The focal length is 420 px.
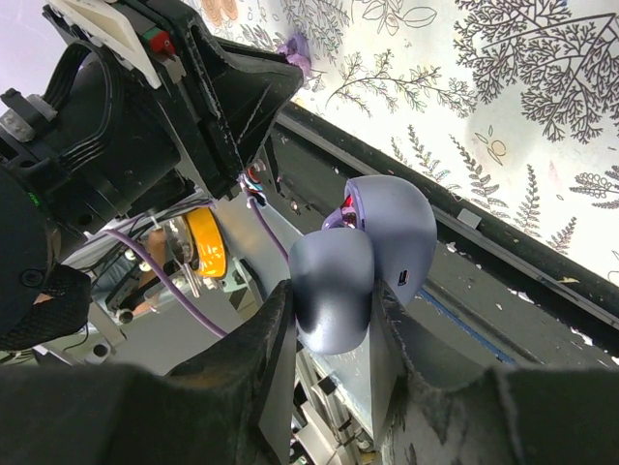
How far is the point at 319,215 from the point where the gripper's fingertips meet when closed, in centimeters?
23.9

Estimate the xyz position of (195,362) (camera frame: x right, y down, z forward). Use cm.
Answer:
(-2.1, 2.4, 7.8)

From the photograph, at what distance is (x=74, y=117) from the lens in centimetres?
17.5

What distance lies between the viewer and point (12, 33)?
574 millimetres

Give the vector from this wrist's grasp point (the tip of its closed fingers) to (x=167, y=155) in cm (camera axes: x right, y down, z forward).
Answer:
(-7.4, -5.6, 4.9)

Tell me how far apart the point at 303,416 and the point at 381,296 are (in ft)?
2.856

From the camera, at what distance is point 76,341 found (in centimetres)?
84.0

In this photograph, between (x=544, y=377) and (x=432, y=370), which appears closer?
(x=544, y=377)

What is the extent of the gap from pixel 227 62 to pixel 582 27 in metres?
0.143

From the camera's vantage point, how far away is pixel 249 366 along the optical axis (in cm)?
7.4

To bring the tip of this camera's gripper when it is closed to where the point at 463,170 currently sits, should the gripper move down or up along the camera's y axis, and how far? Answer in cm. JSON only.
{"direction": "up", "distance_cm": 5.1}

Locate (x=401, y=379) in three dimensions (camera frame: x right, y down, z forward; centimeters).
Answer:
(1.4, 2.2, 6.2)

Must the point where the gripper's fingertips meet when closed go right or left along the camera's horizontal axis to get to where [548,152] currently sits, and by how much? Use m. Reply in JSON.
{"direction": "right", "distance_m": 0.087}

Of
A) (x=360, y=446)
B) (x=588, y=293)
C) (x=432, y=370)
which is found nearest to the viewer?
(x=432, y=370)

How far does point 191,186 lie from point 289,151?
13.8 centimetres

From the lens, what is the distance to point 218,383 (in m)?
0.063

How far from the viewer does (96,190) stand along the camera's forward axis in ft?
0.597

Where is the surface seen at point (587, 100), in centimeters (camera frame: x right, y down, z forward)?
(9.6, -4.6, 13.9)

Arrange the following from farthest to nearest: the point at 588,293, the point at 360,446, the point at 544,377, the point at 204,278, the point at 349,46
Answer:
the point at 204,278
the point at 360,446
the point at 349,46
the point at 588,293
the point at 544,377

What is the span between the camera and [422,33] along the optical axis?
0.609 ft

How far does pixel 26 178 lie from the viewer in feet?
0.536

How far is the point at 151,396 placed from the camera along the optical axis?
0.122ft

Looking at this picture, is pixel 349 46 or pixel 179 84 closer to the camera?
pixel 179 84

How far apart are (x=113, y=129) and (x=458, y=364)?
16.5 centimetres

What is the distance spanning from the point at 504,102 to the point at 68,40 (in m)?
0.190
